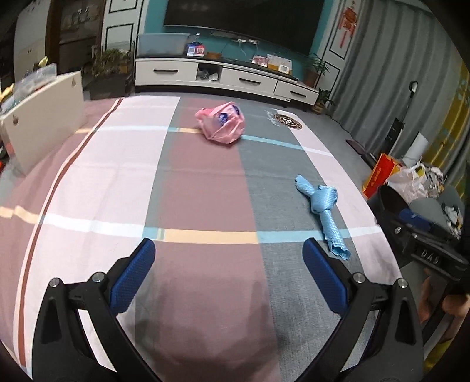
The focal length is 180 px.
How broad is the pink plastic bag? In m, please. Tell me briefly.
My estimate is 0.075 m.
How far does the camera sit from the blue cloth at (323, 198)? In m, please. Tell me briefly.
The depth is 0.216 m.
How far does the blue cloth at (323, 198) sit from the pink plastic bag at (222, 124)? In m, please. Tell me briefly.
Looks like 0.187 m.
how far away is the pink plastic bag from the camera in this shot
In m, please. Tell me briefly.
The depth is 0.275 m.
